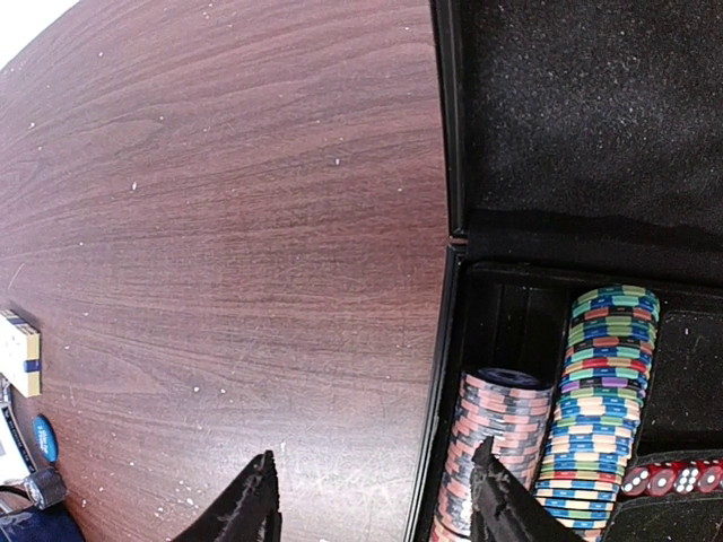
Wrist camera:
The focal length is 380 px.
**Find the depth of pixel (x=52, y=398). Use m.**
Approx. 0.267 meters.

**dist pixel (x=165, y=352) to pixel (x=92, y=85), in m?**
Approx. 0.268 meters.

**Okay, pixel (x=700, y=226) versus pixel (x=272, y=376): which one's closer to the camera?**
Pixel (x=700, y=226).

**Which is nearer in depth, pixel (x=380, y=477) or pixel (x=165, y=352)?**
Pixel (x=380, y=477).

